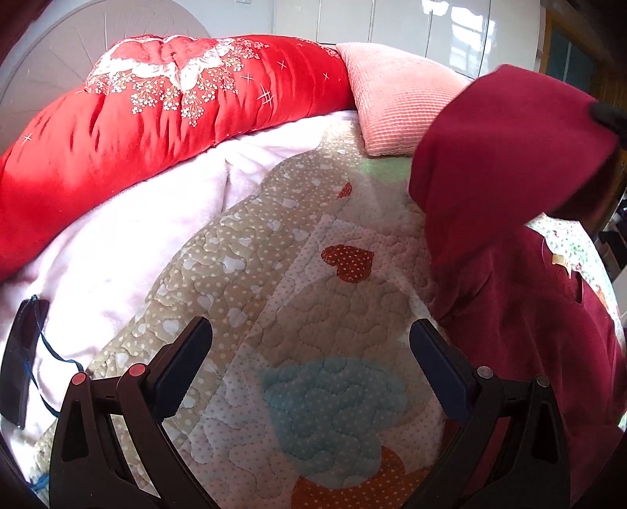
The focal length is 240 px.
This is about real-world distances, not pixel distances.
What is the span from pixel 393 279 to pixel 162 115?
0.316 meters

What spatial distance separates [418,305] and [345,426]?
10.9cm

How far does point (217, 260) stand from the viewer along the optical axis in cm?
19.1

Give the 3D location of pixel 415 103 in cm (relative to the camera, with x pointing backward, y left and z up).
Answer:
(-28.4, -15.7, 23.1)

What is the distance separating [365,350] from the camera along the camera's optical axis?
0.507ft

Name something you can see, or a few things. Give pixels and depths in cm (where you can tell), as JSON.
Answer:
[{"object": "wooden door", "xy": [611, 90]}, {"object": "red duvet", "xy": [137, 129], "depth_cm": 19.9}, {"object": "sweater", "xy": [521, 313]}, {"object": "patchwork quilt", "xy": [243, 274], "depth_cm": 18.8}, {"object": "bed", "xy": [314, 298], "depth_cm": 18.0}]

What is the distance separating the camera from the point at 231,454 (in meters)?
0.100

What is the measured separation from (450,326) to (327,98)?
486mm

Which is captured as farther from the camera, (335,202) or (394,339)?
(335,202)

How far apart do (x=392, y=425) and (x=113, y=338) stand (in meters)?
0.208

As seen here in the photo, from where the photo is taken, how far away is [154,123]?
0.702ft

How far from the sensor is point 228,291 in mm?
175

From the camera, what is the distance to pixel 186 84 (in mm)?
226

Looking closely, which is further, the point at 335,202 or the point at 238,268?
the point at 335,202

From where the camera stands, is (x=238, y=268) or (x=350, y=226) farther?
(x=350, y=226)

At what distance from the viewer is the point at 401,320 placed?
0.170 m

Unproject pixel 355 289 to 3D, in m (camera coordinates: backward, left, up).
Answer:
(-0.187, -0.035, -0.026)

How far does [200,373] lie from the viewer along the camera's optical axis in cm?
13.1
